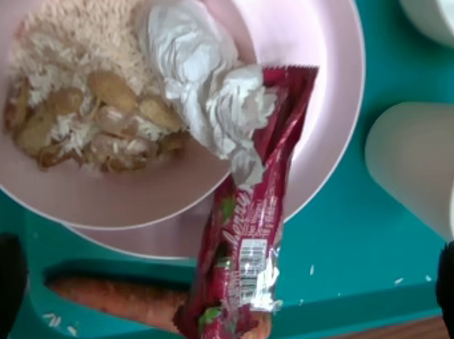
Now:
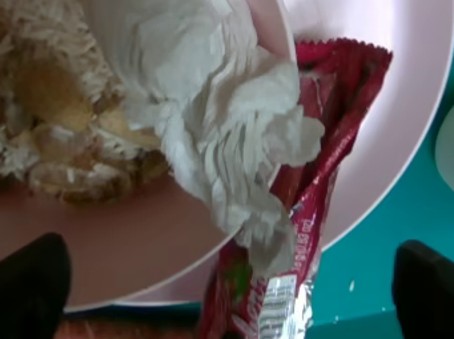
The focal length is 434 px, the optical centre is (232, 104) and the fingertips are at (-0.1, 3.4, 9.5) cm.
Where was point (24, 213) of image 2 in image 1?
[78, 177]
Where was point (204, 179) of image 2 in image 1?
[208, 128]
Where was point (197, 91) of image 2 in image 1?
[205, 78]
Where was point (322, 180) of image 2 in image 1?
[282, 150]
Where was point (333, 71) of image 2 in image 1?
[286, 86]
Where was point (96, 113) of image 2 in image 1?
[137, 102]
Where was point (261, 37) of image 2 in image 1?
[240, 55]
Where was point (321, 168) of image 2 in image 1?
[280, 138]
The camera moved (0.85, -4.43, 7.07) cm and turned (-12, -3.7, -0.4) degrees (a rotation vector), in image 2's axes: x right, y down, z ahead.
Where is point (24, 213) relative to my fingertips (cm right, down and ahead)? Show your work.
In image 1: (78, 177)
Lens distortion: small
With the camera's turn undone = (78, 177) rotated by (12, 3.7, 0.4) degrees = (111, 84)
Shift in y = 84 - 213 = -129 px
Pixels from centre = 84 - 104 = -20 px
Depth = (focal length * move down - pixels from centre * move ahead) / shift = (434 * (-4.43) - (-20) * 7.07) / (-129) = (-1922.62 - (-141.4)) / (-129) = -1781.22 / (-129) = 13.8 cm
Right of the camera = (x - centre x) * depth / focal length = (24 - 232) * 13.8 / 434 = -6.6 cm
Down from the camera = (y - centre y) * depth / focal length = (213 - 104) * 13.8 / 434 = 3.5 cm
From the fingertips = (right, down, depth) - fingertips = (-6.6, 3.5, 13.8) - (-0.1, 3.4, 9.5) = (-6.5, 0.1, 4.3) cm
Would closing now pinch that exact spot? no
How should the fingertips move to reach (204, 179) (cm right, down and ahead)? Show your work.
In image 1: (208, 128)
Lens distortion: small
With the camera's turn undone = (208, 128) rotated by (12, 3.7, 0.4) degrees = (236, 36)
Shift in y = 36 - 179 = -143 px
Pixels from centre = 36 - 104 = -68 px
Depth = (focal length * move down - pixels from centre * move ahead) / shift = (434 * (-4.43) - (-68) * 7.07) / (-143) = (-1922.62 - (-480.76)) / (-143) = -1441.86 / (-143) = 10.1 cm
Right of the camera = (x - centre x) * depth / focal length = (204 - 232) * 10.1 / 434 = -0.7 cm
Down from the camera = (y - centre y) * depth / focal length = (179 - 104) * 10.1 / 434 = 1.7 cm
From the fingertips = (right, down, depth) - fingertips = (-0.7, 1.7, 10.1) - (-0.1, 3.4, 9.5) = (-0.6, -1.7, 0.6) cm
Would closing now pinch that exact spot? maybe
